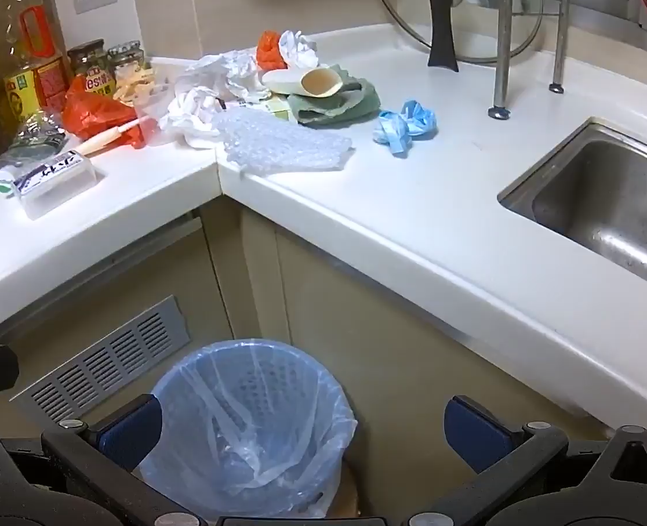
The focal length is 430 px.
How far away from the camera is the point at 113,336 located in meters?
0.431

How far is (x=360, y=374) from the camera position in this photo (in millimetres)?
451

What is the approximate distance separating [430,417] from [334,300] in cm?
14.6

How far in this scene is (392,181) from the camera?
1.200 feet

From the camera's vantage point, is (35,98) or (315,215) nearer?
(315,215)

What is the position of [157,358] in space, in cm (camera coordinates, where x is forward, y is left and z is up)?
(49.2, 20.0, -11.4)

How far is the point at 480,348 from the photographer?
0.898 ft

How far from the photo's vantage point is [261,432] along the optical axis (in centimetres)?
61.1

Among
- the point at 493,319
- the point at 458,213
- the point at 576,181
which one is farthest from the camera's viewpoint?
the point at 576,181

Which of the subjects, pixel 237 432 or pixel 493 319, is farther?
pixel 237 432

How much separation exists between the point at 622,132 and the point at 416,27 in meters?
0.460

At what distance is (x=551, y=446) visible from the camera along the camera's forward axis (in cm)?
7.4

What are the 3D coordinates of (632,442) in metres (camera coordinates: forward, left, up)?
(0.069, -0.066, -0.036)

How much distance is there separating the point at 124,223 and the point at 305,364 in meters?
0.269

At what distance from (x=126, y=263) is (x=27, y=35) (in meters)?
0.452

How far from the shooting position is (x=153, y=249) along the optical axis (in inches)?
16.79

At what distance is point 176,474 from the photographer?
46.7 centimetres

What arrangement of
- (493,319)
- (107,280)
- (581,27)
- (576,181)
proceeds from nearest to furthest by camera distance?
(493,319) < (107,280) < (576,181) < (581,27)

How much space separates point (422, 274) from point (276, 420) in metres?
0.400

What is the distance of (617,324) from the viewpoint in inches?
8.88

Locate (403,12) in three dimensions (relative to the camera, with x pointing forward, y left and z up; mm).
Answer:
(779, -168, 515)

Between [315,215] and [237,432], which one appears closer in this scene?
[315,215]

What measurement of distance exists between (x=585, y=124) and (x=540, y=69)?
0.195 metres
